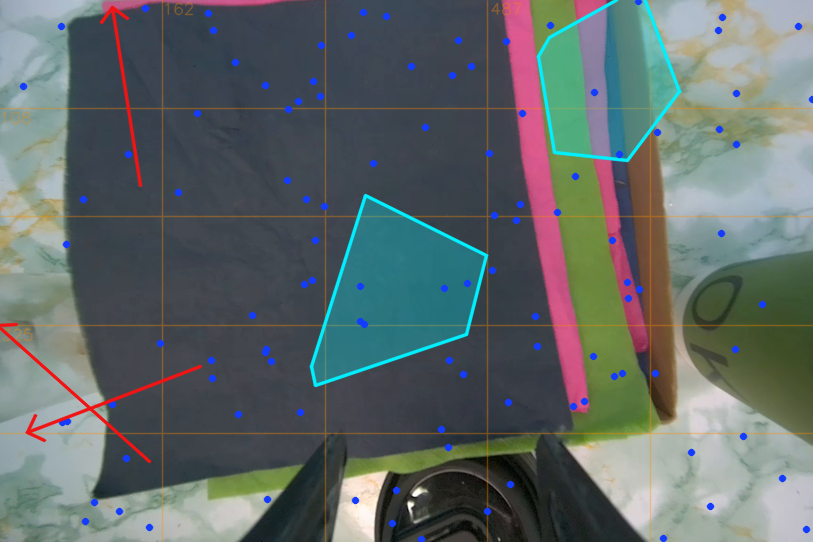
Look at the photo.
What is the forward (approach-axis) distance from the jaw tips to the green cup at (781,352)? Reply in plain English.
Looks like 2.3 centimeters.
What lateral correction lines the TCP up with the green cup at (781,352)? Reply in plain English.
Looks like 12.2 centimeters to the right.
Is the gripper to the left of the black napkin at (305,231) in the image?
no
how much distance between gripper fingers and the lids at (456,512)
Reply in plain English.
6.8 centimeters away.
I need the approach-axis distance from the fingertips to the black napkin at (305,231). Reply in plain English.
About 7.0 centimeters.
